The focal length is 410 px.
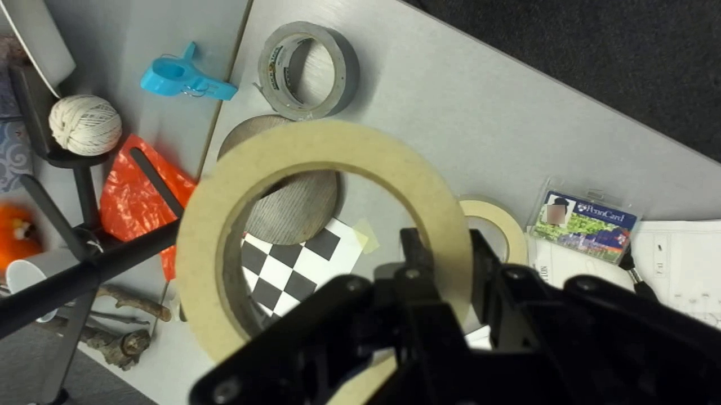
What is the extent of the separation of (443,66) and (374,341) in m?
0.39

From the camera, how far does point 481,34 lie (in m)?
1.13

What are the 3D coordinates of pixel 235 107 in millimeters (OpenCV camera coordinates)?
(-163, -125, 536)

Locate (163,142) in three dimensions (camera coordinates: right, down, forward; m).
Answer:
(-0.277, -0.086, 0.577)

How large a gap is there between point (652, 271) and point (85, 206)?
2.404 feet

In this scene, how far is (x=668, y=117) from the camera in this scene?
1.05 m

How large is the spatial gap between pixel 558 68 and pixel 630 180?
795 millimetres

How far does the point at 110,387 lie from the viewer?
6.441 feet

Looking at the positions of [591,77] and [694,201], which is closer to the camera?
[694,201]

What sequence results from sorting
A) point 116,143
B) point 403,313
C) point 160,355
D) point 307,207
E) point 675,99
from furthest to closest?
point 675,99
point 160,355
point 116,143
point 307,207
point 403,313

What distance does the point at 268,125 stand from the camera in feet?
1.69

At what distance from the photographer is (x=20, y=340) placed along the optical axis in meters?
2.03

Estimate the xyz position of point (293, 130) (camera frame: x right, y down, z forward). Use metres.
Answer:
(-0.024, -0.026, 0.148)

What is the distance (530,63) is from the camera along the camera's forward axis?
1115mm

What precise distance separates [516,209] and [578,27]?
0.84 metres

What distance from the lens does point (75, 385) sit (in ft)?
6.68

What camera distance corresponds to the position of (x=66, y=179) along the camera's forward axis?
2.131 ft

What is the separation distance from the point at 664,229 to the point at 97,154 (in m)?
0.69

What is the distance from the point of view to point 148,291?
2.189 feet

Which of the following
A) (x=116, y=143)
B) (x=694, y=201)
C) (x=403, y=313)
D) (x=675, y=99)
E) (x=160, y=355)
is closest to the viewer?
(x=403, y=313)

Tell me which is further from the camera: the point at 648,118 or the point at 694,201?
the point at 648,118

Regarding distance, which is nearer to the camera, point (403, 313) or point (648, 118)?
point (403, 313)

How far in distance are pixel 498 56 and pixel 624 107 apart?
0.85 metres
